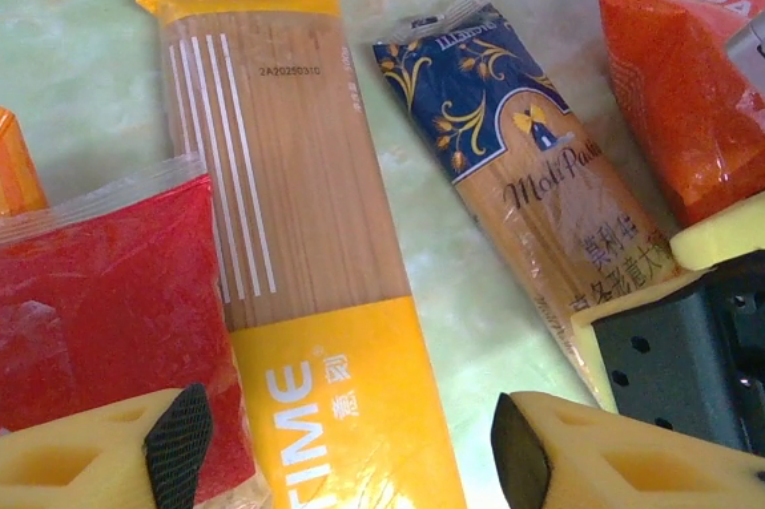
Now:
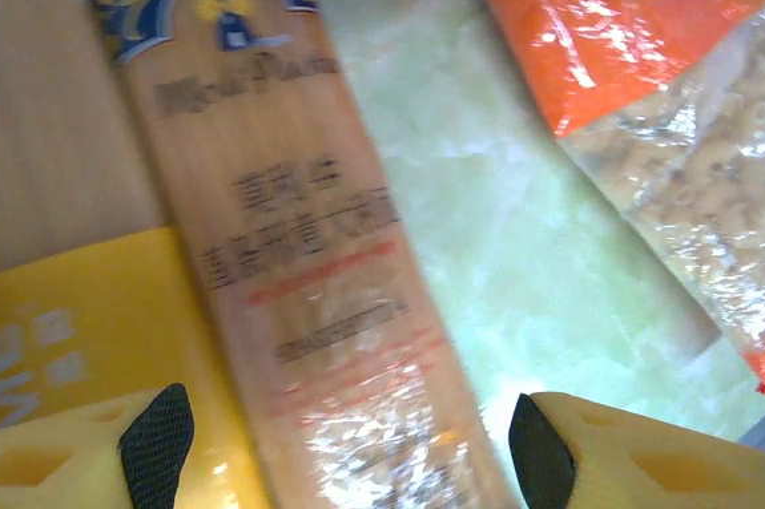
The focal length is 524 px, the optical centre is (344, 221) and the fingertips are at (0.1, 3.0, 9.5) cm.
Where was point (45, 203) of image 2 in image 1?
[333, 266]
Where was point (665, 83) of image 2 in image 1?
out of view
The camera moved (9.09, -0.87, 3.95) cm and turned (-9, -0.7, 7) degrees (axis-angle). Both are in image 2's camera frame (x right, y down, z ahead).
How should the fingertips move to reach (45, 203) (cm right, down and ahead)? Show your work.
Same point in image 1: (333, 266)
Lens distortion: small
Without the rotation = (333, 266) rotated by (9, 0.7, -7) degrees = (340, 184)
Disparity in x = 340 − 45 = 295 px
Pixels from centre = 340 − 344 = -4 px
Depth = (focal length × move right − pixels from centre × move ahead) / disparity = (524 × 9.09 − (-4) × 3.95) / 295 = (4763.16 − (-15.8)) / 295 = 4778.96 / 295 = 16.2 cm
Right of the camera = (x − centre x) × depth / focal length = (45 − 344) × 16.2 / 524 = -9.2 cm
Down from the camera = (y − centre y) × depth / focal length = (203 − 221) × 16.2 / 524 = -0.6 cm
From the fingertips = (right, down, depth) − fingertips = (-9.2, -0.6, 16.2) − (0.1, 3.0, 9.5) = (-9.3, -3.6, 6.7) cm
Is that point where the fingertips would close? no
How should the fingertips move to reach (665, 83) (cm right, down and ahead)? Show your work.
Same point in image 1: out of view, so can't triangulate
Estimated depth ≈ 19.2 cm
Right of the camera = (x − centre x) × depth / focal length = (665 − 344) × 19.2 / 524 = 11.8 cm
Down from the camera = (y − centre y) × depth / focal length = (83 − 221) × 19.2 / 524 = -5.1 cm
From the fingertips = (right, down, depth) − fingertips = (11.8, -5.1, 19.2) − (0.1, 3.0, 9.5) = (11.7, -8.1, 9.7) cm
Is that point where the fingertips would close? no
